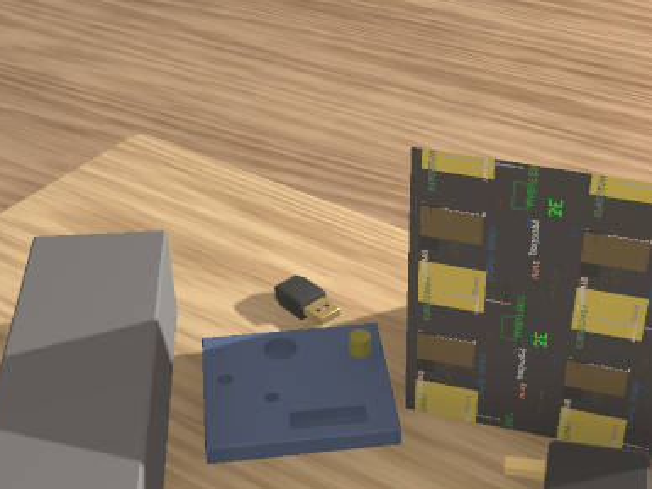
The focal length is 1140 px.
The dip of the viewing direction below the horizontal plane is 35°.
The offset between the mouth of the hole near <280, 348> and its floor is 0.6 centimeters.
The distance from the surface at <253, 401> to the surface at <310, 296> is 7.2 centimeters.
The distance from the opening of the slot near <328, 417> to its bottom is 0.5 centimeters.
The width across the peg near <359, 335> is 0.9 centimeters.
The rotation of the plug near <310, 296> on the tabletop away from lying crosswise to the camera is 48°.
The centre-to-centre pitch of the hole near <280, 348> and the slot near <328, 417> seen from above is 4.9 centimeters.
